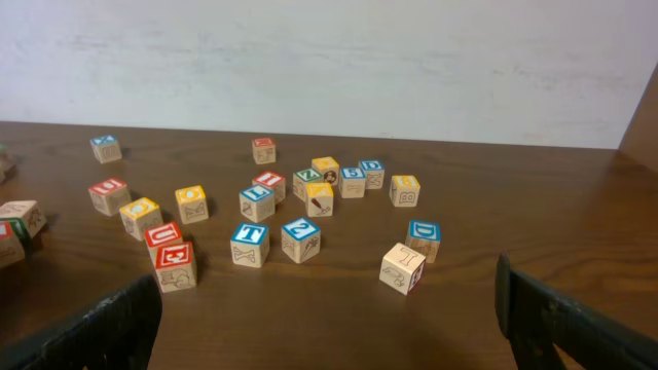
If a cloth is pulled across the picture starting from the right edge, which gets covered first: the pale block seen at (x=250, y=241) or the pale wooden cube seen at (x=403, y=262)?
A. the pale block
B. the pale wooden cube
B. the pale wooden cube

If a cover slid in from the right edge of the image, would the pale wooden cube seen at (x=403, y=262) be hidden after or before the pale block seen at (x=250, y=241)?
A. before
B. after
A. before

